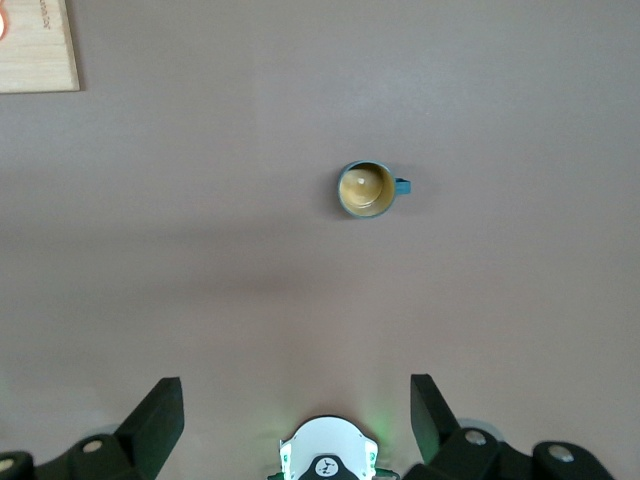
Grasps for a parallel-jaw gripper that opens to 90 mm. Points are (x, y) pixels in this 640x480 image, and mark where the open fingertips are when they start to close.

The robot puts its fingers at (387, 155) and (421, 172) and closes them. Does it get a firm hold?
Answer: No

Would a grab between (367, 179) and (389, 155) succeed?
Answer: Yes

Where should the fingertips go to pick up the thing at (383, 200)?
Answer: [[367, 189], [401, 207]]

